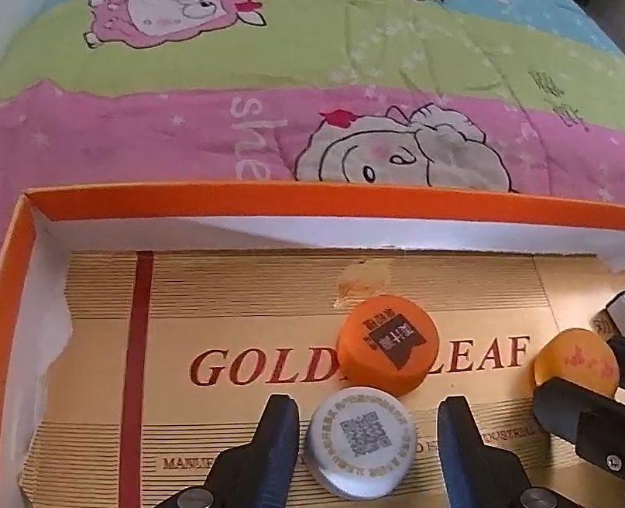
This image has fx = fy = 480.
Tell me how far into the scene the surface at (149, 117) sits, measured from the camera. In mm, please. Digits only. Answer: 206
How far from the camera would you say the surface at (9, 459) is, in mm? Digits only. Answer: 103
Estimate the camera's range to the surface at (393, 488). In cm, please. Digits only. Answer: 12.1
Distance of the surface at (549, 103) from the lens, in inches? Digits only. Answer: 10.3
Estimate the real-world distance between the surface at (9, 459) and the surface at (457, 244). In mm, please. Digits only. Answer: 164
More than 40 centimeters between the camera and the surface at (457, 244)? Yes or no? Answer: No.
